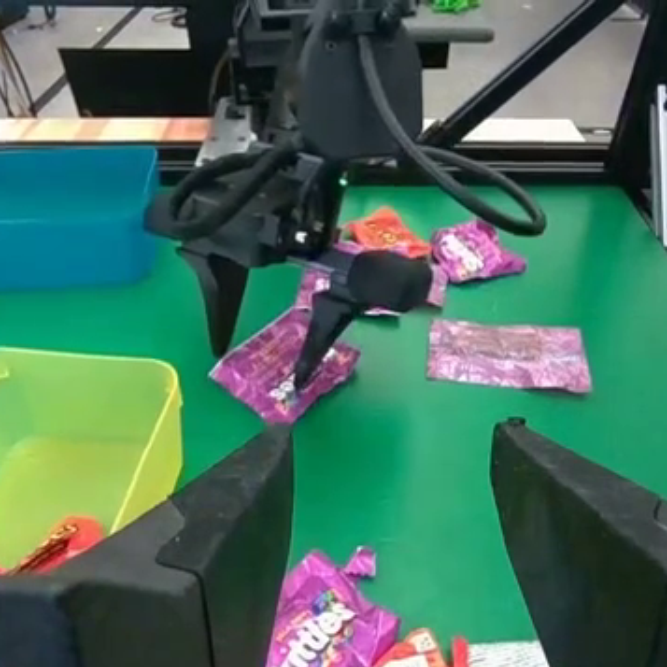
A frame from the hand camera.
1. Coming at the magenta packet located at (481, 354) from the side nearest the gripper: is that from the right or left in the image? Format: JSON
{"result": "left"}
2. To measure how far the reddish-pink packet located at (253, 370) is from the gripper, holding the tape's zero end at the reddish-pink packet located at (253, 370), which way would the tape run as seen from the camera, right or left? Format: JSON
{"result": "right"}
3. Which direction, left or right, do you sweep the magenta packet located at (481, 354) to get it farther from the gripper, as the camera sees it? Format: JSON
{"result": "right"}
